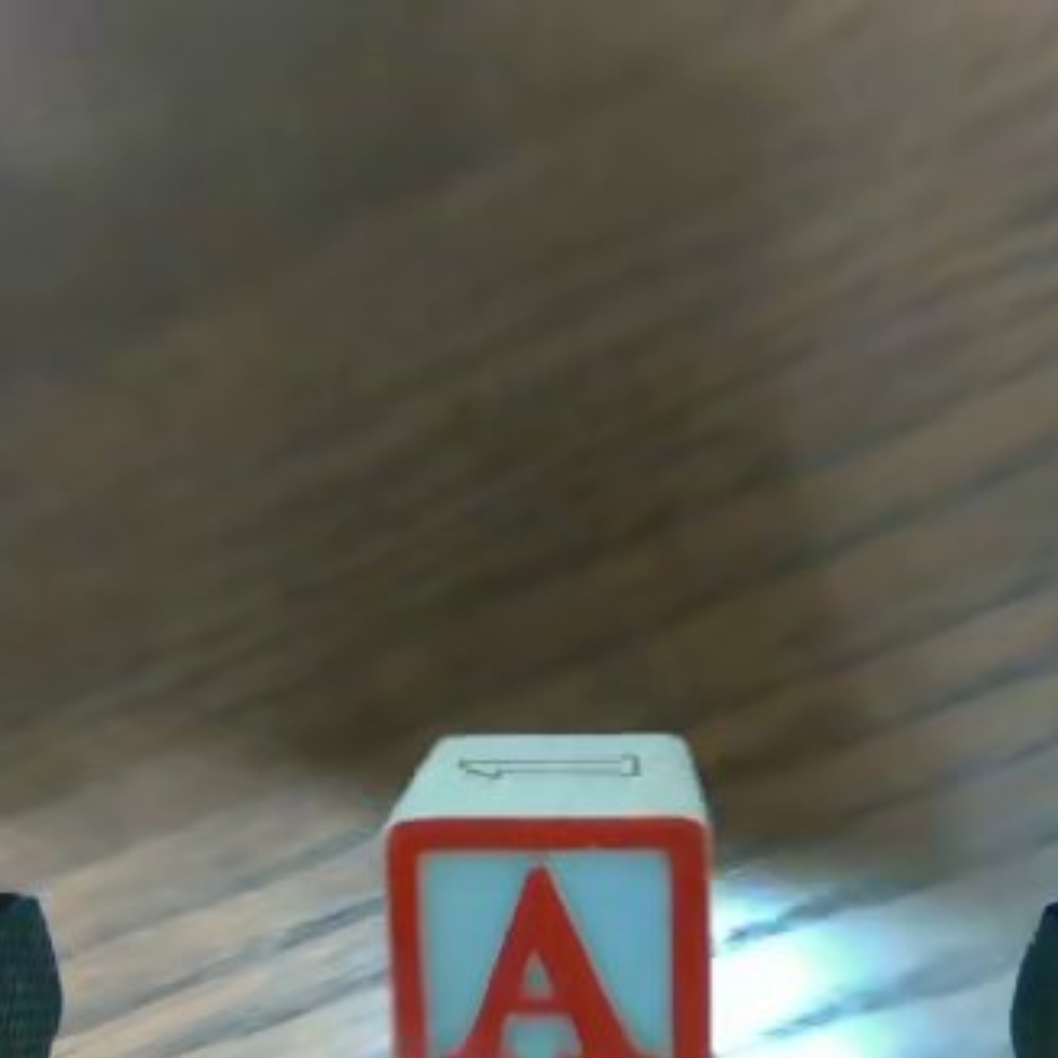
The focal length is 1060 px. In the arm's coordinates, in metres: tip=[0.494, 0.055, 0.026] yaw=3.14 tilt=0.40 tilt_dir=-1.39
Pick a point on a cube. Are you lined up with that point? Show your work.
Cube: pixel (551, 965)
Going straight down, the gripper lands at: (515, 955)
Gap right in the picture ≈ 0.004 m
Gap up in the picture ≈ 0.000 m
Picture right, in the arm's axes = (cos(yaw), sin(yaw)) = (cos(3.14), sin(3.14)) = (-1.000, 0.002)
Picture up, in the arm's axes = (-sin(yaw), cos(yaw)) = (-0.002, -1.000)
Move = gap right × picture right + gap up × picture up = 0.004 × (-1.000, 0.002) + 0.000 × (-0.002, -1.000) = (-0.004, 0.000) m
New position = tip + move = (0.494, 0.055) + (-0.004, 0.000) = (0.490, 0.055) m
Length of the move = √((-0.004)² + 0.000²) = 0.004 m
Lined up (within 0.02 m)? 0.004 < 0.02, so yes
